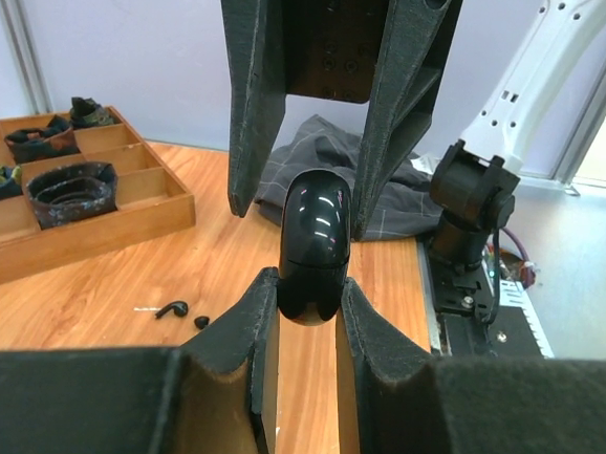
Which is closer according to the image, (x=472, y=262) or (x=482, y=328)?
(x=482, y=328)

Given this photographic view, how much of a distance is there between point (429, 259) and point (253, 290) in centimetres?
43.7

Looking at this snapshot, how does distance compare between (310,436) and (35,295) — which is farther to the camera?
(35,295)

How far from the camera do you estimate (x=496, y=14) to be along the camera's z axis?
0.639m

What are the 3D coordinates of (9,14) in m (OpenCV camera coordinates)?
(-0.511, -0.371, 0.721)

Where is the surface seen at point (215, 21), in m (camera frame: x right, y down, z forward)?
(-0.149, -0.350, 0.698)

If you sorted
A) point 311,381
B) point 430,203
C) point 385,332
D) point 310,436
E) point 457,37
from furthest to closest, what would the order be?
point 457,37
point 430,203
point 311,381
point 310,436
point 385,332

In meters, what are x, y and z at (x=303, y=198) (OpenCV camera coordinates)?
(0.000, -0.008, 0.119)

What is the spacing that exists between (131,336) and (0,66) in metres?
0.638

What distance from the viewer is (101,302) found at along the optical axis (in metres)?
0.428

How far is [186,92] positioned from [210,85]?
52 millimetres

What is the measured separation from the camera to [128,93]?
2.607 feet

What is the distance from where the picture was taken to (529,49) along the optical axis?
40.2 cm

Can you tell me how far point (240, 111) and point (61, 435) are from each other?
119 millimetres

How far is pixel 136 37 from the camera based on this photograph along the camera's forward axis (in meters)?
0.733

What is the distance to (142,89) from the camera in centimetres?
78.6

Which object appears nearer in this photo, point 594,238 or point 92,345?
point 92,345

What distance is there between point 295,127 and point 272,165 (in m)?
0.209

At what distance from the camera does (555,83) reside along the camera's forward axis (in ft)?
1.301

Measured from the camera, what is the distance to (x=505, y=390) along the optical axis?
0.031 metres

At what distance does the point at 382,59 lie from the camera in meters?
0.130

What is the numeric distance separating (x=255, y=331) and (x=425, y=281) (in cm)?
43.7

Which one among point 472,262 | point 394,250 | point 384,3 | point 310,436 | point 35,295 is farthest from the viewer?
point 394,250
